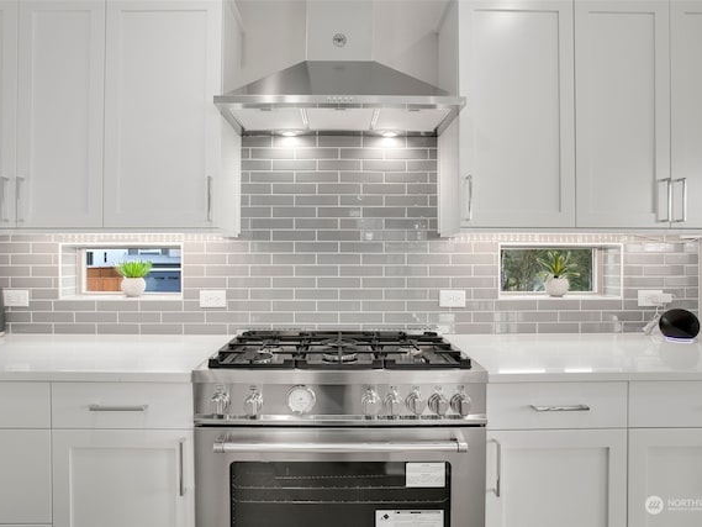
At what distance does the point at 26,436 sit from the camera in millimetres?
1707

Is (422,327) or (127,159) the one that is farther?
(422,327)

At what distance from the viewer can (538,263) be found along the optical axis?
2.58 metres

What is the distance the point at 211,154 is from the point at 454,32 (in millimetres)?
1150

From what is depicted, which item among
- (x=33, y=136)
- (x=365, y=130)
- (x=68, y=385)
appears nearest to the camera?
(x=68, y=385)

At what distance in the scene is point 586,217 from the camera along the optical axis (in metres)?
2.08

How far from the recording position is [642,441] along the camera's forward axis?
1.78 m

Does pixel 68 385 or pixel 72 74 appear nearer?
pixel 68 385

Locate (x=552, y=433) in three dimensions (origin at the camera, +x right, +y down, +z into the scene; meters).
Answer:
(0.71, 0.60, 1.76)

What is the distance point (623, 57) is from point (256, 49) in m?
1.66

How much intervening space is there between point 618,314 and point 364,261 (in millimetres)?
1305

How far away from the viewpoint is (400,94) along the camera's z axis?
77.5 inches

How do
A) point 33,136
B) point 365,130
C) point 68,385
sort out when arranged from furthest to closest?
point 365,130
point 33,136
point 68,385

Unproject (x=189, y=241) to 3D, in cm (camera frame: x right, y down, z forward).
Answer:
(-80, -11, 241)

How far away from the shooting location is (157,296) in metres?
2.46

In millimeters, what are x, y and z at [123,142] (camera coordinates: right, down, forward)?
(-943, -502, 2021)

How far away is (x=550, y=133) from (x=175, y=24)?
64.0 inches

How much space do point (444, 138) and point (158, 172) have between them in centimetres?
128

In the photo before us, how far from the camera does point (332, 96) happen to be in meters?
1.93

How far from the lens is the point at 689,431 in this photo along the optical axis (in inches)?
70.4

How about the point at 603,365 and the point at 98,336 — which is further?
the point at 98,336

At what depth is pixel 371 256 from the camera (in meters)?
2.45

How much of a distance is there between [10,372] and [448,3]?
2.31m
